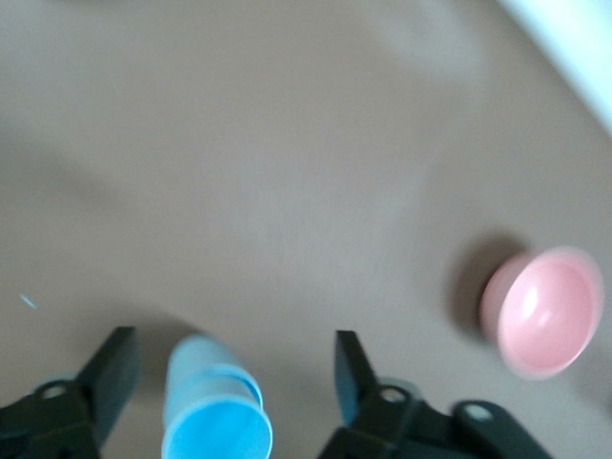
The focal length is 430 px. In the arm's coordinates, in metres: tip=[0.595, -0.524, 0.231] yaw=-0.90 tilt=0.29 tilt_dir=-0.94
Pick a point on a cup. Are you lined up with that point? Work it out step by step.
Cup: pixel (199, 406)
Where the gripper would land: (177, 245)
Gap right in the image ≈ -0.003 m
Gap up in the image ≈ -0.077 m
Image right, in the arm's axes = (cos(yaw), sin(yaw)) = (cos(-0.90), sin(-0.90)) = (0.622, -0.783)
Image up, in the arm's axes = (-sin(yaw), cos(yaw)) = (0.783, 0.622)
Move = gap right * image right + gap up * image up = -0.003 * (0.622, -0.783) + (-0.077) * (0.783, 0.622) = (-0.062, -0.046) m
Target = tip + move = (0.595, -0.524) + (-0.062, -0.046) = (0.533, -0.570) m
Distance to move = sqrt((-0.062)^2 + (-0.046)^2) = 0.077 m
Lined up (within 0.02 m)? 0.077 >= 0.02, so no
